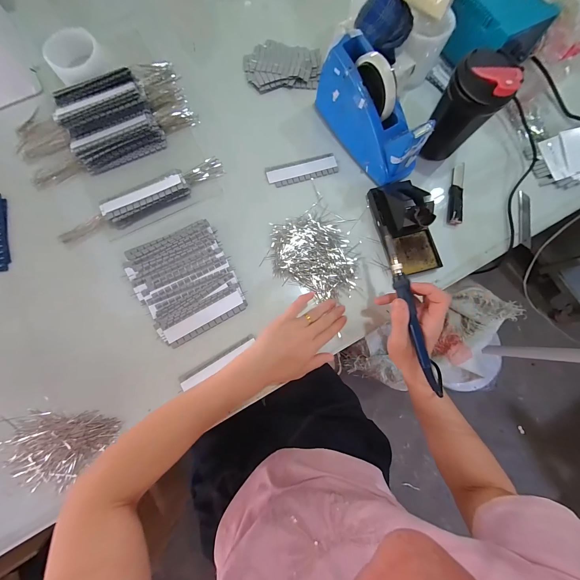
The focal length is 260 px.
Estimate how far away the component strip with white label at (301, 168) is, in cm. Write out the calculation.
Edges: (266, 179), (337, 162)
Physical size ≈ 12.7 cm
Size in pixels = √((337 - 266)² + (179 - 162)²) = 73 px
Distance = focal length · physical size / size in pixels = 260 · 12.7 / 73 = 45.2 cm
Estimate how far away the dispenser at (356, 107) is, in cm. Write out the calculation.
Edges: (326, 58), (414, 167)
Physical size ≈ 22.5 cm
Size in pixels = √((414 - 326)² + (167 - 58)²) = 140 px
Distance = focal length · physical size / size in pixels = 260 · 22.5 / 140 = 41.8 cm
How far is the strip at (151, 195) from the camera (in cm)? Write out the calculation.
Edges: (59, 238), (223, 167)
Physical size ≈ 29.4 cm
Size in pixels = √((223 - 59)² + (238 - 167)²) = 179 px
Distance = focal length · physical size / size in pixels = 260 · 29.4 / 179 = 42.7 cm
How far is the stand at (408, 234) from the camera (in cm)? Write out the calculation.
Edges: (396, 181), (421, 272)
Physical size ≈ 14.9 cm
Size in pixels = √((421 - 396)² + (272 - 181)²) = 94 px
Distance = focal length · physical size / size in pixels = 260 · 14.9 / 94 = 41.2 cm
